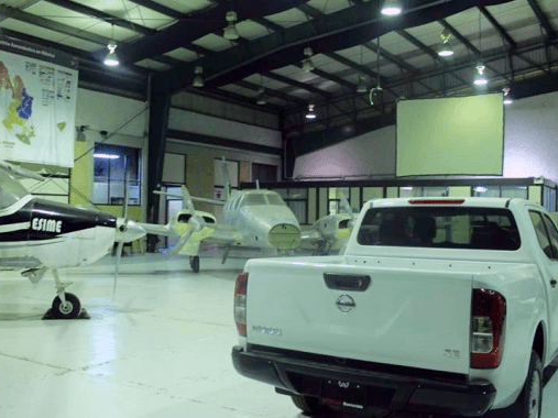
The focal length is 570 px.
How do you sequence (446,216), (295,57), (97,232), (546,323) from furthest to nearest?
(295,57) > (97,232) > (446,216) > (546,323)

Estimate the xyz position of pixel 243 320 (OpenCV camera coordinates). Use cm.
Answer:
(-22, 70, 355)

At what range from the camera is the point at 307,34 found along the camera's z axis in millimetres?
16329

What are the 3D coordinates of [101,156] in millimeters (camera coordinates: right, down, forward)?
(-6711, -1980, 21316)

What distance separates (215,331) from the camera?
711cm

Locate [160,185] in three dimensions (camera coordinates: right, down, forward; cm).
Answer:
(-446, -89, 2121)

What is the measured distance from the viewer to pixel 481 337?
9.40 feet

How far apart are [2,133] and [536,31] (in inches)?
747

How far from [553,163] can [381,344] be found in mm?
25588

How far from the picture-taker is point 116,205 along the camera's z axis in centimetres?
2128

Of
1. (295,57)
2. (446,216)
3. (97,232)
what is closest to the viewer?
(446,216)

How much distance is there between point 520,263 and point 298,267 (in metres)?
1.75

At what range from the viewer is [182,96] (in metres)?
24.8

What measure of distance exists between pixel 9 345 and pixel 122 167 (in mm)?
16543

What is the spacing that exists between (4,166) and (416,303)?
20.0ft

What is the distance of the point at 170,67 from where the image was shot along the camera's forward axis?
71.1 ft

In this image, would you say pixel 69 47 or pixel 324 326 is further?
pixel 69 47

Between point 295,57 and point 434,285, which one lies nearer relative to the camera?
point 434,285

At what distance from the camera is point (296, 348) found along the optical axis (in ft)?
10.9

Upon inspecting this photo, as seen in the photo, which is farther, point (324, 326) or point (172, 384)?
point (172, 384)

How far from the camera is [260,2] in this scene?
46.7ft

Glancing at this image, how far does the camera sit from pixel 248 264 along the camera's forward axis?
357 centimetres

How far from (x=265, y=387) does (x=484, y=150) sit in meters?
17.5
